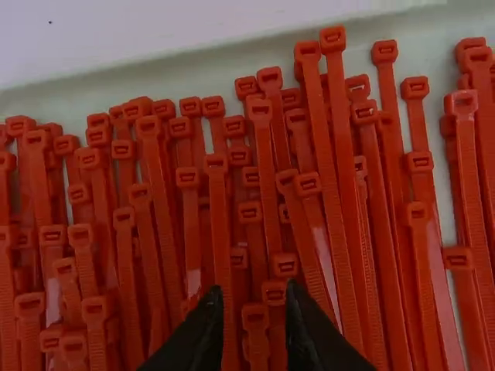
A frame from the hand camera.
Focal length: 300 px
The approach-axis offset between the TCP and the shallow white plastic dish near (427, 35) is 7 cm.
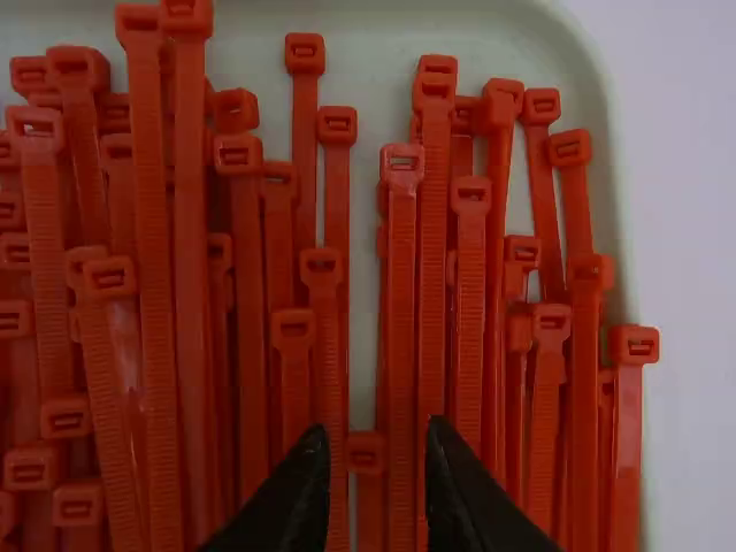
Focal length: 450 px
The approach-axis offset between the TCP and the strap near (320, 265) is 2 cm.
